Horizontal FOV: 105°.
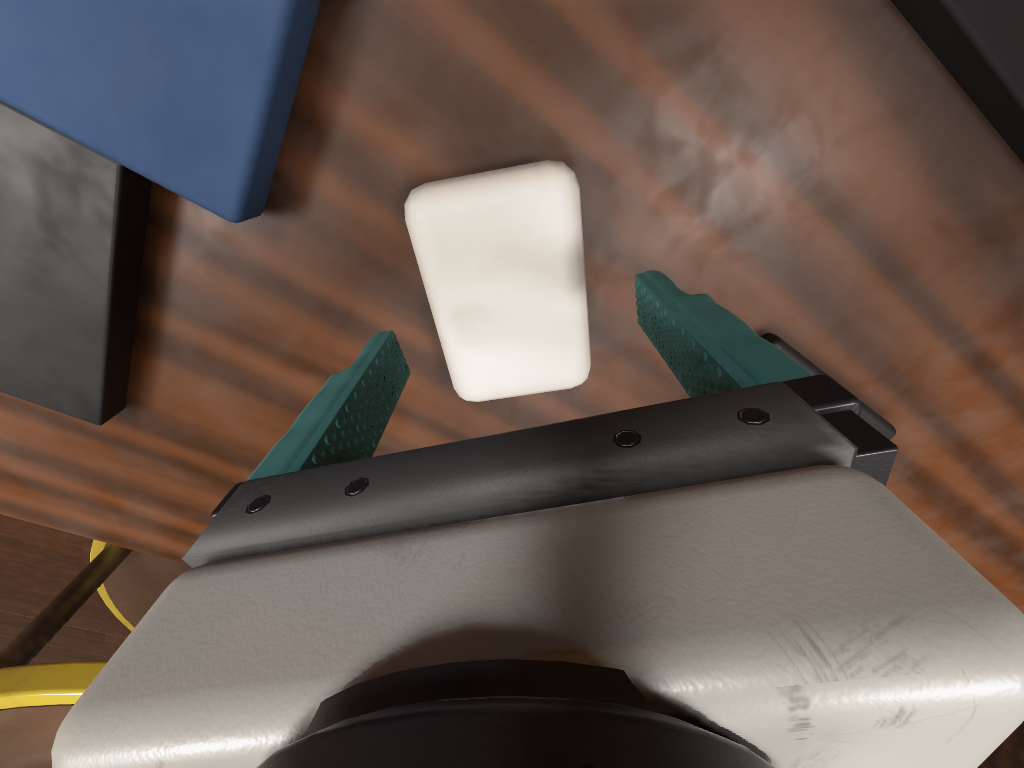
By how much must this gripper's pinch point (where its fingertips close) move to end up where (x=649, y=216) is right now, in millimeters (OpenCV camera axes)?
(75, -66, 36)

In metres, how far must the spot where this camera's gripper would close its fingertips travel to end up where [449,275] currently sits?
0.050

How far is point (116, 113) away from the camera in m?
0.167

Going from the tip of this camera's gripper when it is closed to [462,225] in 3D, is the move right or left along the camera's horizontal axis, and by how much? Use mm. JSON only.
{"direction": "left", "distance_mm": 25}

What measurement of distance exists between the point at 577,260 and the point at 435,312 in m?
0.082

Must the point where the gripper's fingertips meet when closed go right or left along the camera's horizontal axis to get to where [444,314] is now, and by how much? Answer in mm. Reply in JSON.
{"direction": "left", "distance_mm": 39}

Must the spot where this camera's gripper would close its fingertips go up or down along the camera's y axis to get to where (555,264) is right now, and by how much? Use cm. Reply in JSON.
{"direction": "up", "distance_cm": 3.5}

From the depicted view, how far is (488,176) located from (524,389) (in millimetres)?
118

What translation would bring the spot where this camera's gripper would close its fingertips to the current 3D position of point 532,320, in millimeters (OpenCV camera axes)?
(10, -9, 35)

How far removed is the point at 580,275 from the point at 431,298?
0.081 m

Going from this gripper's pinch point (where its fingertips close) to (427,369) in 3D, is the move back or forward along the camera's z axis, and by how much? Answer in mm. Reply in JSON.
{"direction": "forward", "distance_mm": 85}

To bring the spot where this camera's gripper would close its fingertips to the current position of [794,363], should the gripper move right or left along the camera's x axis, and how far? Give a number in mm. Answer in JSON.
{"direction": "right", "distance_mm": 64}

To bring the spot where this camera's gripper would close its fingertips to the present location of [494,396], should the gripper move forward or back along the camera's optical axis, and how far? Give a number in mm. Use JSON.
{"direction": "forward", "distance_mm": 64}

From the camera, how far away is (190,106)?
0.167 m

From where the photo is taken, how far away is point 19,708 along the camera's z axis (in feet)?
0.991

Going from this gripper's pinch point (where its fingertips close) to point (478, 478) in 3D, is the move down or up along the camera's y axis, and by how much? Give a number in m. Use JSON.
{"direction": "down", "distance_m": 0.043}

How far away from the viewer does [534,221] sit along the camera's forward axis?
0.192m

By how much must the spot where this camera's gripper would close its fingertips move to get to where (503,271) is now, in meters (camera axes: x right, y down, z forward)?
(-0.006, -0.032, 0.020)

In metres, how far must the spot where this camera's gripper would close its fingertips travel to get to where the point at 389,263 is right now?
0.097

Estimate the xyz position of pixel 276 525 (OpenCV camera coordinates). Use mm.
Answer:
(-42, 25, 71)
